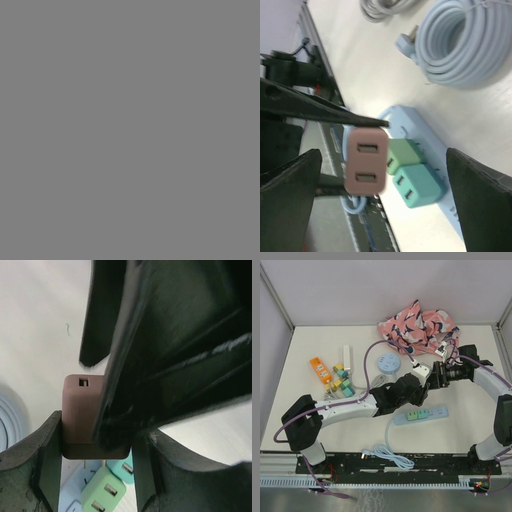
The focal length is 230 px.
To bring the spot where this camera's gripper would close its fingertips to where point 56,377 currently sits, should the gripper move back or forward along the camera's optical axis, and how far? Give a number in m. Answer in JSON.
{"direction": "forward", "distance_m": 0.127}

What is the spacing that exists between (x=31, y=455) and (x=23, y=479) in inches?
0.54

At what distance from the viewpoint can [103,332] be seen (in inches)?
6.31

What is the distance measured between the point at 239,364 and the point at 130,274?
0.162 ft

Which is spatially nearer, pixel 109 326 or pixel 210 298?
pixel 210 298

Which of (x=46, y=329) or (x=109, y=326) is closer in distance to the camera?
(x=109, y=326)

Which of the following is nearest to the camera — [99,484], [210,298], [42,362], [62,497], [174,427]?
[210,298]

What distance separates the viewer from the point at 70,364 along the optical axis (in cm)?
28.2

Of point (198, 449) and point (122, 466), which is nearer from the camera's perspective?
point (122, 466)

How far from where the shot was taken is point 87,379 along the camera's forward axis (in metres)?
0.126

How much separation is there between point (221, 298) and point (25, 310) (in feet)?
0.879

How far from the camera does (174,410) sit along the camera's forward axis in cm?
9.0

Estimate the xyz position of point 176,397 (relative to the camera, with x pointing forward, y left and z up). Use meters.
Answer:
(0.088, -0.018, -0.004)

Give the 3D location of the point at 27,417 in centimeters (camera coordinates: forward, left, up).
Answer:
(26.0, 11.8, -3.8)

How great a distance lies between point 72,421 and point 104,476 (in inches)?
4.22

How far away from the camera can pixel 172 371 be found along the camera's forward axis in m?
0.081

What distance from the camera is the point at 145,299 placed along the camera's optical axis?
0.205ft

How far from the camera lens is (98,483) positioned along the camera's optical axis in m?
0.201

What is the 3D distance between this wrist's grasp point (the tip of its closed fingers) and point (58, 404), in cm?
13.9

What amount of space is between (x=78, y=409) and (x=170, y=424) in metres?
0.047

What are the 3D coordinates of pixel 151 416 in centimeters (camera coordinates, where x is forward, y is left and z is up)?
(9.0, -1.0, -1.2)

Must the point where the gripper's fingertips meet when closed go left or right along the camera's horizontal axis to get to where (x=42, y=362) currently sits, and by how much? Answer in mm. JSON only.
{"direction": "left", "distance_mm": 86}

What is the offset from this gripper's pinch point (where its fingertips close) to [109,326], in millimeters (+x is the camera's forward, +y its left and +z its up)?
(10, -7, 60)

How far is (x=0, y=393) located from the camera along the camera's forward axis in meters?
0.231

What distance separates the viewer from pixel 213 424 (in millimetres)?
316

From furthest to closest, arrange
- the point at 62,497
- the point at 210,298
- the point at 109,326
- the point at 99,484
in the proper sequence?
the point at 62,497 > the point at 99,484 > the point at 109,326 > the point at 210,298
